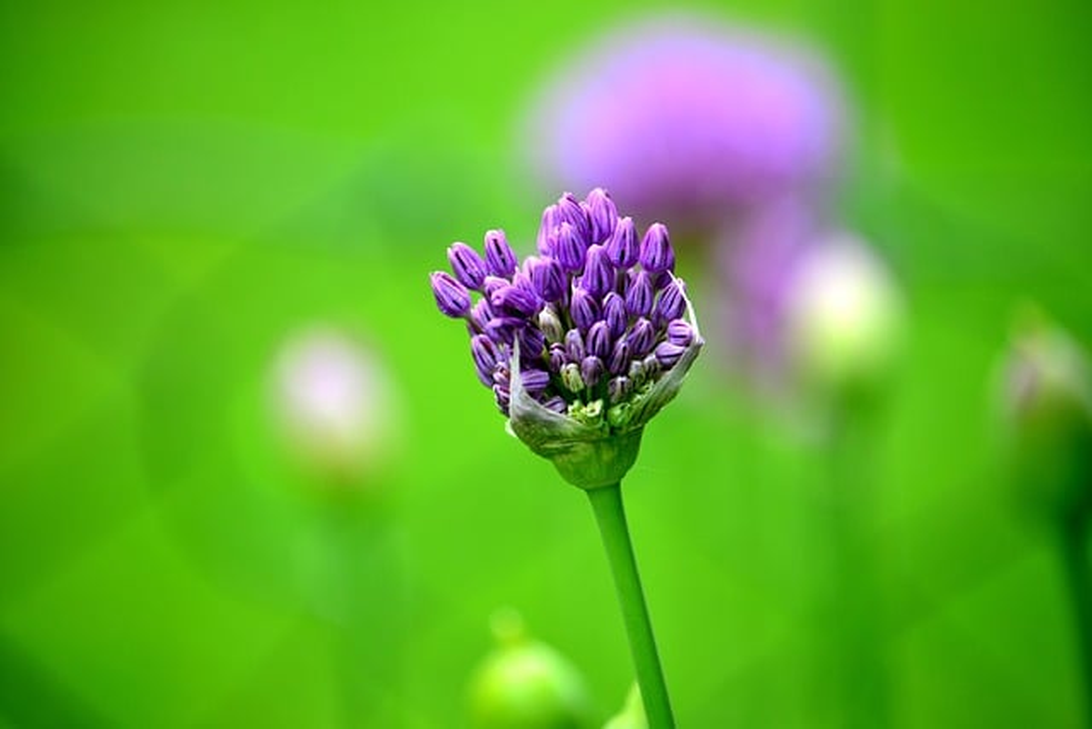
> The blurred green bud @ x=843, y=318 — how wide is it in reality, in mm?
Edge to edge, the blurred green bud @ x=843, y=318 spans 26mm.
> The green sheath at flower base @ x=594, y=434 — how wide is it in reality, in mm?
Edge to edge, the green sheath at flower base @ x=594, y=434 spans 22mm.
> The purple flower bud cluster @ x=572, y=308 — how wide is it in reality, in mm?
Edge to edge, the purple flower bud cluster @ x=572, y=308 spans 33mm.
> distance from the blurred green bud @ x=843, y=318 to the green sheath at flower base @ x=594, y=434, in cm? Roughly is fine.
The blurred green bud @ x=843, y=318 and the green sheath at flower base @ x=594, y=434 sit about 20cm from each other.
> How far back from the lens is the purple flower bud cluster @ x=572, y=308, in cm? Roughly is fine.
The range from the camera to the purple flower bud cluster @ x=572, y=308 is 26cm.
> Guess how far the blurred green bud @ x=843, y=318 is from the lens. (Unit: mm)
From where the picture was taken, the blurred green bud @ x=843, y=318 is about 447mm away.
